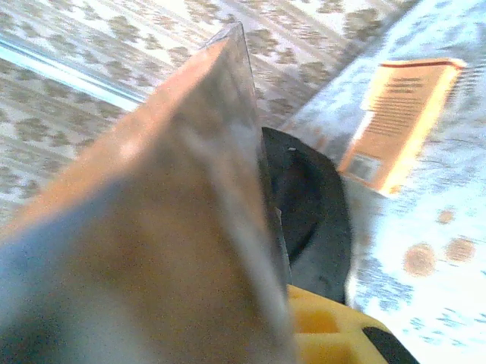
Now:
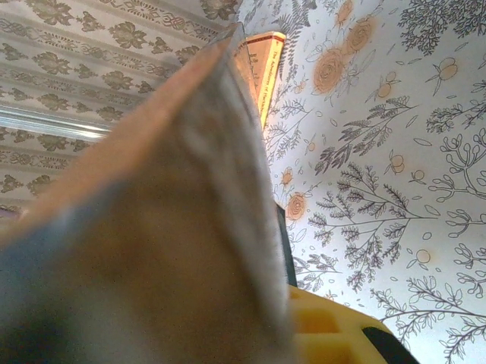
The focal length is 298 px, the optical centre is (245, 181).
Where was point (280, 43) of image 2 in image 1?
[457, 71]
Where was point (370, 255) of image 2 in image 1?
out of view
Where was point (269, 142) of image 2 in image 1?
[418, 174]
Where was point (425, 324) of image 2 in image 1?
out of view
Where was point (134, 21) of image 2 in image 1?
[272, 29]
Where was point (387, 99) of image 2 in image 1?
out of view
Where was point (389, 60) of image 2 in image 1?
out of view
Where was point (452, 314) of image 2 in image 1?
out of view
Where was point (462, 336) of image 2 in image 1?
out of view
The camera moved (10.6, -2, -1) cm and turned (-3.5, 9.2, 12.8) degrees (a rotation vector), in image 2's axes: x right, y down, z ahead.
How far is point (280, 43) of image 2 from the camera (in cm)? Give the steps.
Match in image 1: (457, 71)
Lens distortion: small
With the camera's turn undone = (457, 71) rotated by (3.5, -9.2, -12.8) degrees = (368, 24)
Shift in x = 368 - 280 = 88 px
Pixels from centre = 368 - 245 = 123 px
Depth = (focal length × move right - pixels from centre × move ahead) / shift = (298 × 10.6 - 123 × (-1)) / 88 = (3158.8 - (-123)) / 88 = 3281.8 / 88 = 37.3 cm
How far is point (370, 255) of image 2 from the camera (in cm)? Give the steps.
Match in image 1: out of view, so can't triangulate
Depth ≈ 22.9 cm
